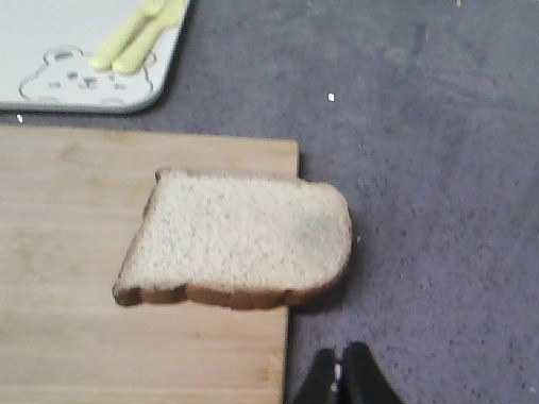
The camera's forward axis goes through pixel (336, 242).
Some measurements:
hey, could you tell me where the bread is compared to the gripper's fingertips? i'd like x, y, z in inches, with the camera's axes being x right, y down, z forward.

(-2.5, -1.2, 8.5)

